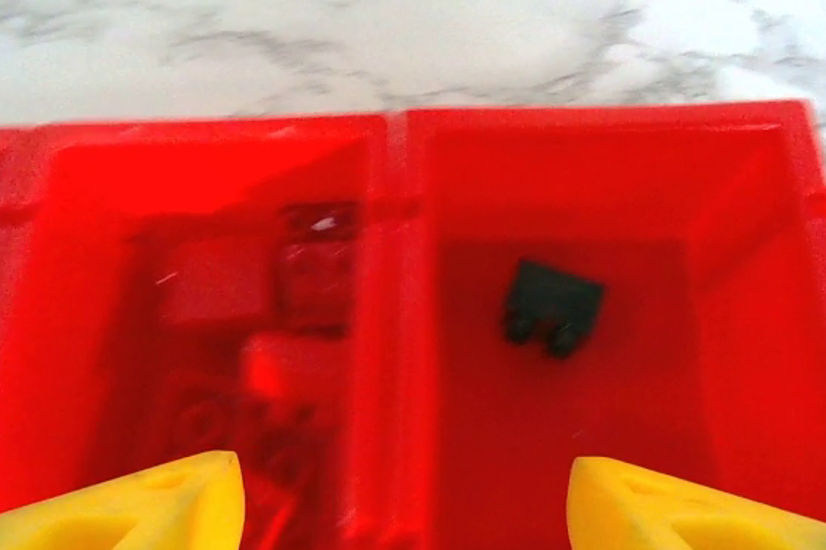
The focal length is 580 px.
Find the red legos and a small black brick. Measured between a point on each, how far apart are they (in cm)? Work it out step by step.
Red legos: pixel (317, 283), depth: about 20.8 cm
Small black brick: pixel (550, 305), depth: about 20.0 cm
Difference in the image plane: about 8.2 cm
Depth difference = 20.8 - 20.0 = 0.8 cm
Total distance = sqrt(difference in the image plane^2 + depth difference^2) = sqrt(8.2^2 + 0.8^2) = 8.2 cm
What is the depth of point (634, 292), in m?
0.228
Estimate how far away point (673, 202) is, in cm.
20.7
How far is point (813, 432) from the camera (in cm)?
14.9
